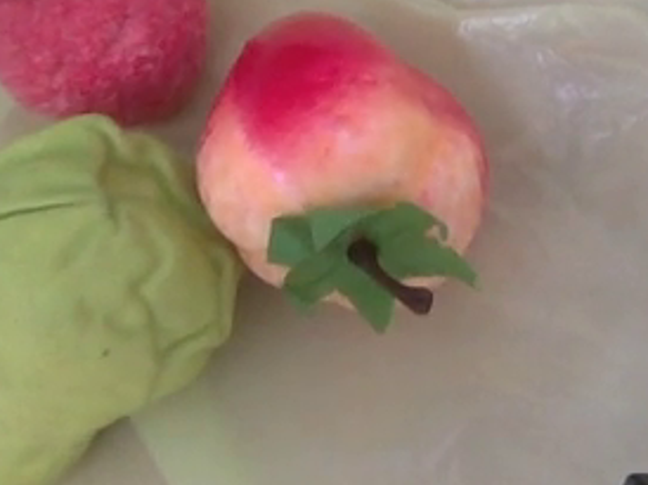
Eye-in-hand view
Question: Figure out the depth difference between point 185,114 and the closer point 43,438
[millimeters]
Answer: It's 50 millimetres deeper.

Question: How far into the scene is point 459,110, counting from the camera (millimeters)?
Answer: 195 millimetres.

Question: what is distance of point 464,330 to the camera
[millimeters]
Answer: Maybe 211 millimetres.

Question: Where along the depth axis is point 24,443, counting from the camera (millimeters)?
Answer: Maybe 203 millimetres.

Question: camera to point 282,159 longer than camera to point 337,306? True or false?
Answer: False.

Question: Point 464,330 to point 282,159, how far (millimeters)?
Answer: The distance is about 63 millimetres.

